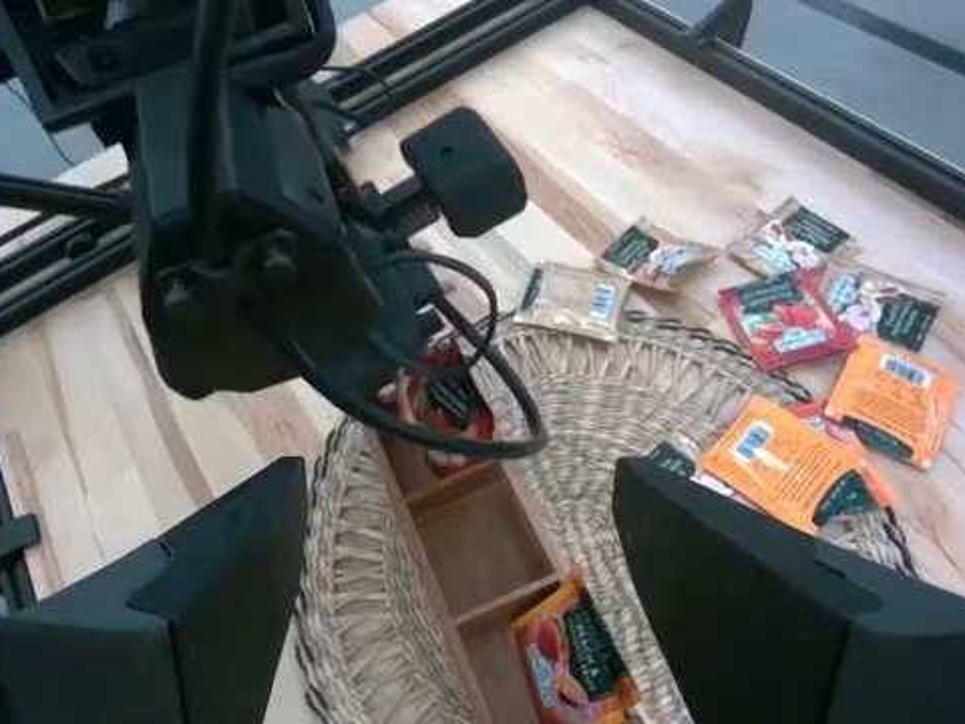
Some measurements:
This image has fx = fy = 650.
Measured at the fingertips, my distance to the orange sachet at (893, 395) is 44 cm.
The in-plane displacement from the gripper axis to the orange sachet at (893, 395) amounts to 31 cm to the right and 11 cm down.
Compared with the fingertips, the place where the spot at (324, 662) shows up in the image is lower.
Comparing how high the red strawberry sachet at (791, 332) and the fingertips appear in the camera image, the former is higher.
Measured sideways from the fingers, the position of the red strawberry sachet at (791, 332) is 27 cm to the right.
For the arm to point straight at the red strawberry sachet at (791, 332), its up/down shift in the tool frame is 8 cm down.
